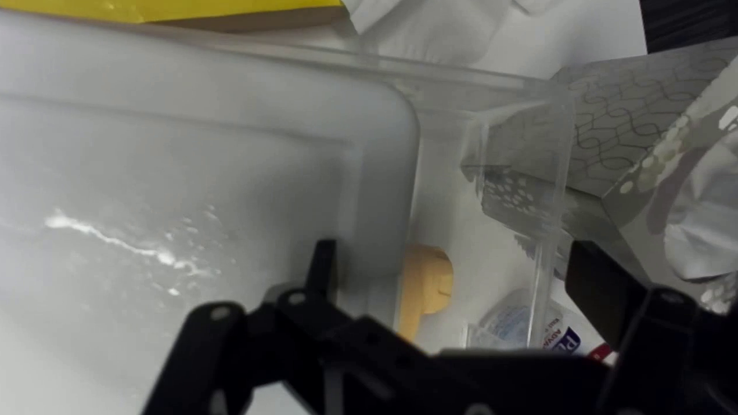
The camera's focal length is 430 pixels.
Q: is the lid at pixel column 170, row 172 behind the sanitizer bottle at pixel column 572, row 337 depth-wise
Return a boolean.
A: False
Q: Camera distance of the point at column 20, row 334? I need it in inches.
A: 5.9 in.
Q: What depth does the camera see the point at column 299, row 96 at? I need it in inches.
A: 5.7 in.
